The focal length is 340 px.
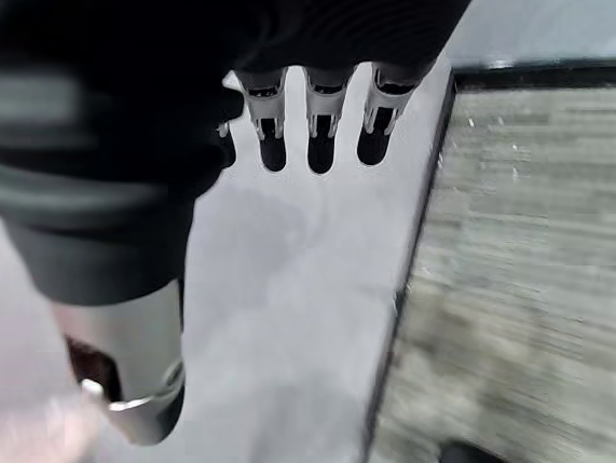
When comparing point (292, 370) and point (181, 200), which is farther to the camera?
point (292, 370)

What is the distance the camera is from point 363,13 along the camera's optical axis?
73mm

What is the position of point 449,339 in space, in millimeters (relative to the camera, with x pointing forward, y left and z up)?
(589, -240, -185)

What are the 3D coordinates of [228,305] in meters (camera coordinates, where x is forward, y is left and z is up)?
(0.277, 0.067, -0.062)

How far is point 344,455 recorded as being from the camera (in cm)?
55.9

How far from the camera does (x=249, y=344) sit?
0.309m

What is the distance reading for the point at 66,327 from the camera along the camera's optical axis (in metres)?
0.067

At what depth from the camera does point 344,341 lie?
470mm

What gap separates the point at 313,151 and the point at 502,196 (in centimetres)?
54.5

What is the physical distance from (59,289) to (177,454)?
272mm

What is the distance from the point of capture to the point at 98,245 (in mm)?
59

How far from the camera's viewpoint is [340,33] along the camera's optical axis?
0.256 feet

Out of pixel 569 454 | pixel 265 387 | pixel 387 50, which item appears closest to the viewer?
pixel 387 50

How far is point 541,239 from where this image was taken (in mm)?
566

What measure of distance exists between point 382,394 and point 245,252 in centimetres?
47.4

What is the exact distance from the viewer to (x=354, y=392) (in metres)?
0.539

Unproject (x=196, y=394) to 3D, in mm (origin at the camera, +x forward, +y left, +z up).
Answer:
(269, 91, -134)

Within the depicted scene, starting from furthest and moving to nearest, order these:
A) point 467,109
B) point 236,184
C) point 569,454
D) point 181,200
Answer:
1. point 467,109
2. point 569,454
3. point 236,184
4. point 181,200

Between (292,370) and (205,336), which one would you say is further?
(292,370)

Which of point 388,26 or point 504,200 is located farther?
point 504,200

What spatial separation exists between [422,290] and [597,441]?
0.306m

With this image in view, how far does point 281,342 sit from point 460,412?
0.388 meters

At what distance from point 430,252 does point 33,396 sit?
0.595 meters
